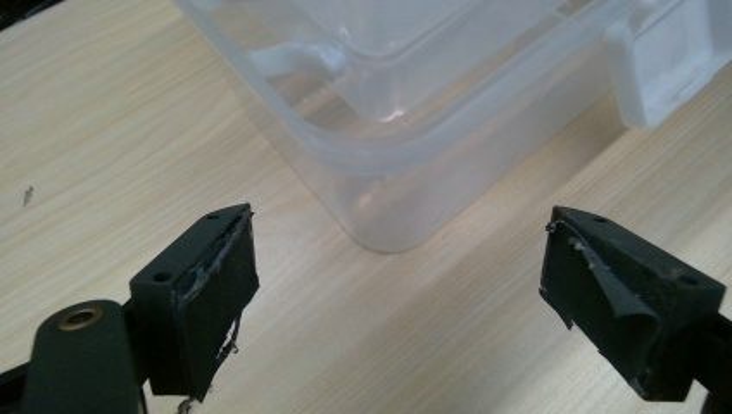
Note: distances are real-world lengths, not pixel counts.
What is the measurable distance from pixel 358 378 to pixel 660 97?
0.193 m

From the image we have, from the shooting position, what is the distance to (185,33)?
321mm

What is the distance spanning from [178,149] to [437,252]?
191 millimetres

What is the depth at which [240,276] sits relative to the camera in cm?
8.8

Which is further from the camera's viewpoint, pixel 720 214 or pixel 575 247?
pixel 720 214

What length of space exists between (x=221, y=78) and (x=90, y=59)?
13.2 cm

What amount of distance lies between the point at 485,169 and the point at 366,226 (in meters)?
0.073

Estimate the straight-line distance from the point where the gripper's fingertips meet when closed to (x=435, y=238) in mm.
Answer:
100

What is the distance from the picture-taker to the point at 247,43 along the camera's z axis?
0.987ft

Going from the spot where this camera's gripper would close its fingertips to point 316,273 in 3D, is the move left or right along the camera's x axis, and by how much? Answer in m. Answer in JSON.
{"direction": "left", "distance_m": 0.037}

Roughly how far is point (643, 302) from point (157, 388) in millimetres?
92

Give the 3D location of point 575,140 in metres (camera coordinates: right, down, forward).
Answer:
(0.129, -0.041, 0.229)

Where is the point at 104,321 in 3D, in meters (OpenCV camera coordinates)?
(-0.044, 0.019, 0.063)

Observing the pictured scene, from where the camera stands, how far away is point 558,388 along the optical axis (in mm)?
170

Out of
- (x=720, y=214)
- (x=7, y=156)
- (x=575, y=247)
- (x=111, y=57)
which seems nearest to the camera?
(x=575, y=247)

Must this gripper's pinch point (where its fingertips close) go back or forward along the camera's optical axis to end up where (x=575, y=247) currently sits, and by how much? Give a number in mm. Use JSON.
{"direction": "back", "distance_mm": 32}

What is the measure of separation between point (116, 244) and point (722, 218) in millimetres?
345

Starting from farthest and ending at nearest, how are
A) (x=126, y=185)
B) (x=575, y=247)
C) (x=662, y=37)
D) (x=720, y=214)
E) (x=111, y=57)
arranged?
(x=111, y=57)
(x=126, y=185)
(x=720, y=214)
(x=662, y=37)
(x=575, y=247)

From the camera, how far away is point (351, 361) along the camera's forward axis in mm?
185

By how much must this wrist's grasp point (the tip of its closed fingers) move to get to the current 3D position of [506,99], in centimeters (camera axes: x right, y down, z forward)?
(4.2, -4.7, 2.4)

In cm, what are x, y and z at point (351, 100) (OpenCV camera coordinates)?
(-1.0, -7.5, 26.3)

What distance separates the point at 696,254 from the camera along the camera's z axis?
0.189 m

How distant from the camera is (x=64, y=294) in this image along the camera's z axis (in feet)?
0.716

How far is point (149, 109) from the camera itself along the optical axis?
283mm

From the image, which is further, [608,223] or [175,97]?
[175,97]

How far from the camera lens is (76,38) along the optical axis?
13.23 inches
